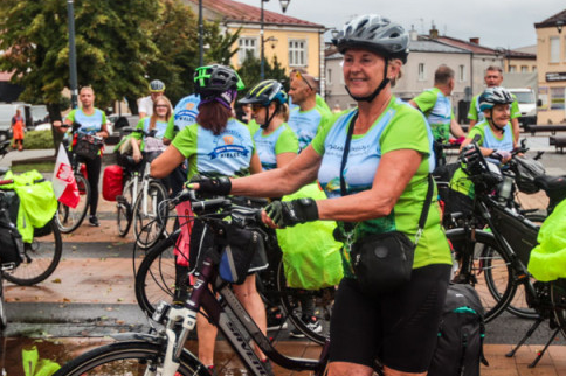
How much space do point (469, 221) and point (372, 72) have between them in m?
3.75

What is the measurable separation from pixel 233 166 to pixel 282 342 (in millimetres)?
1489

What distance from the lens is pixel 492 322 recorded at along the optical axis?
7790 millimetres

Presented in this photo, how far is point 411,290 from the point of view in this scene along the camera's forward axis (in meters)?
3.69

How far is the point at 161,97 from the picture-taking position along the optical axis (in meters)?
15.5

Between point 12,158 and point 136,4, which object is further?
point 136,4

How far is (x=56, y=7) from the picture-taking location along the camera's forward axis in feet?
132

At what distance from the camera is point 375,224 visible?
366 cm

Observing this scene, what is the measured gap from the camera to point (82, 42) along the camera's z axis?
39528mm

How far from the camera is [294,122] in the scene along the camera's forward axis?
35.1 feet

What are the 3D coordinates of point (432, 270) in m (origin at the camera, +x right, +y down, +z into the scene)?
(0.54, 0.30, 3.71)

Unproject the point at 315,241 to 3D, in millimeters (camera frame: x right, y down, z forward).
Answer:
(201, 332, 6393)

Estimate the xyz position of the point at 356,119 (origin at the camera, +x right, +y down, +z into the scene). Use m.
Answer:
(0.27, -0.25, 3.75)

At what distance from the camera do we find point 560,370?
21.0 feet

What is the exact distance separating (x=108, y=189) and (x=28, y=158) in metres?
24.2

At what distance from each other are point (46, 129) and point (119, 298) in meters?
43.0

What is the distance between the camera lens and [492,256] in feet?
23.8

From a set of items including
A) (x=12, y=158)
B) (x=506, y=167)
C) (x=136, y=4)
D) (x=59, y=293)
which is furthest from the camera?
(x=136, y=4)

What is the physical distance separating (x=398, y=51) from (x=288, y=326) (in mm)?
4005

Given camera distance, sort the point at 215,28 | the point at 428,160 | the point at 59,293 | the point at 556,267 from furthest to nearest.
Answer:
the point at 215,28, the point at 59,293, the point at 556,267, the point at 428,160

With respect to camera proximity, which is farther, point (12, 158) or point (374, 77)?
point (12, 158)

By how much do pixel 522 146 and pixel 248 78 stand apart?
4879 centimetres

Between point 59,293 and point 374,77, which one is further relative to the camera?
point 59,293
